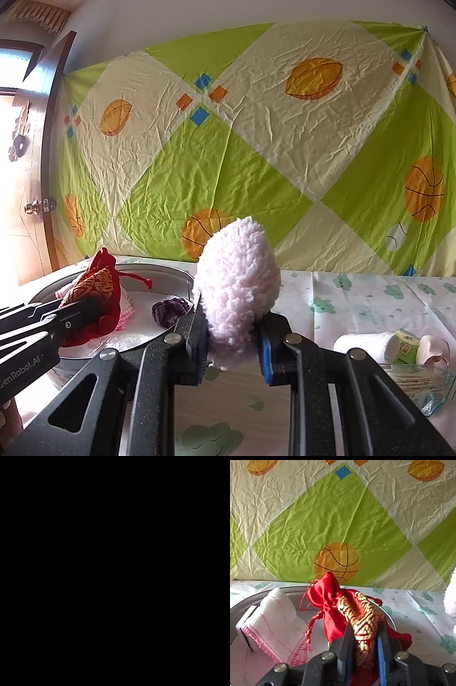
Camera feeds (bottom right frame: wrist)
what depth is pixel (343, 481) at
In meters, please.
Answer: About 0.414 meters from the camera.
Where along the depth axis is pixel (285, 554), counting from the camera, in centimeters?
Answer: I'd estimate 48.2 centimeters.
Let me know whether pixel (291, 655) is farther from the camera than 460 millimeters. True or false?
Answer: false
